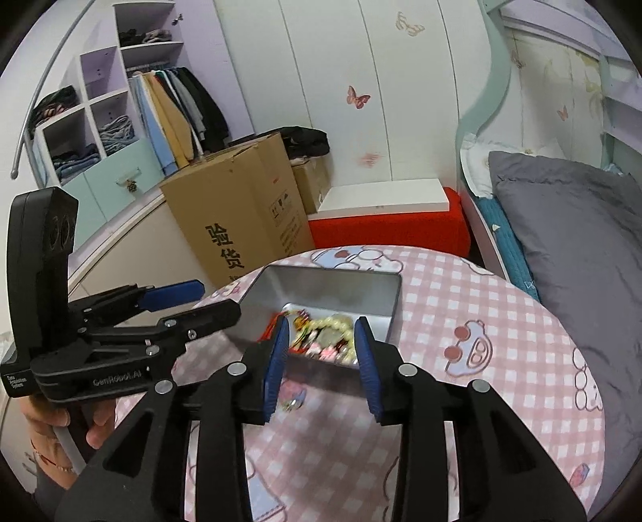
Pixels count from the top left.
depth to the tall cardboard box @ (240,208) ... 78.4 cm.
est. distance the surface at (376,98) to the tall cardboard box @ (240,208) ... 86.2 cm.
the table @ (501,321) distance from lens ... 20.1 cm.
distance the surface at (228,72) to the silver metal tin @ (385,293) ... 142.6 cm.
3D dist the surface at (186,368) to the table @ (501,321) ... 36.0 cm.
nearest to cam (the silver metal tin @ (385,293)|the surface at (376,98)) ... The silver metal tin @ (385,293).
